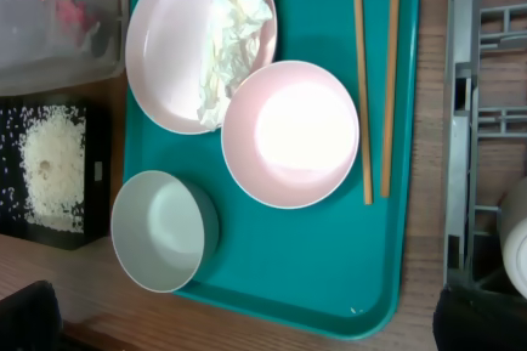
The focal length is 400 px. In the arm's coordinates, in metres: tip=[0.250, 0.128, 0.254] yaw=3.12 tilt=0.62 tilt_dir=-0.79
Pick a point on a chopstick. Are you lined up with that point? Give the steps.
Chopstick: at (392, 64)
Spot straight below the gripper: (389, 199)
Offset right in the image ≈ 0.003 m
Offset up in the image ≈ 0.109 m
Image right, in the arm's axes = (cos(yaw), sin(yaw)) = (cos(3.12), sin(3.12)) = (-1.000, 0.022)
Image up, in the arm's axes = (-sin(yaw), cos(yaw)) = (-0.022, -1.000)
Move = offset right * image right + offset up * image up = 0.003 * (-1.000, 0.022) + 0.109 * (-0.022, -1.000) = (-0.005, -0.109) m
Target = tip + move = (0.250, 0.128) + (-0.005, -0.109) = (0.245, 0.019) m
Distance to move = sqrt((-0.005)^2 + (-0.109)^2) = 0.109 m
Lined up (within 0.02 m)? 0.109 >= 0.02, so no
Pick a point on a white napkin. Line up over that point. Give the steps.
White napkin: at (239, 11)
Spot straight below the gripper: (389, 199)
Offset right in the image ≈ -0.126 m
Offset up in the image ≈ 0.165 m
Image right, in the arm's axes = (cos(yaw), sin(yaw)) = (cos(3.12), sin(3.12)) = (-1.000, 0.022)
Image up, in the arm's axes = (-sin(yaw), cos(yaw)) = (-0.022, -1.000)
Move = offset right * image right + offset up * image up = -0.126 * (-1.000, 0.022) + 0.165 * (-0.022, -1.000) = (0.122, -0.168) m
Target = tip + move = (0.250, 0.128) + (0.122, -0.168) = (0.372, -0.040) m
Distance to move = sqrt(0.122^2 + (-0.168)^2) = 0.208 m
Already lined up (within 0.02 m)? 0.208 >= 0.02, so no
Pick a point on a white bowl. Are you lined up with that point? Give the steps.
White bowl: at (164, 214)
Spot straight below the gripper: (389, 199)
Offset right in the image ≈ -0.236 m
Offset up in the image ≈ -0.030 m
Image right, in the arm's axes = (cos(yaw), sin(yaw)) = (cos(3.12), sin(3.12)) = (-1.000, 0.022)
Image up, in the arm's axes = (-sin(yaw), cos(yaw)) = (-0.022, -1.000)
Move = offset right * image right + offset up * image up = -0.236 * (-1.000, 0.022) + (-0.030) * (-0.022, -1.000) = (0.237, 0.025) m
Target = tip + move = (0.250, 0.128) + (0.237, 0.025) = (0.487, 0.153) m
Distance to move = sqrt(0.237^2 + 0.025^2) = 0.238 m
Lined up (within 0.02 m)? 0.238 >= 0.02, so no
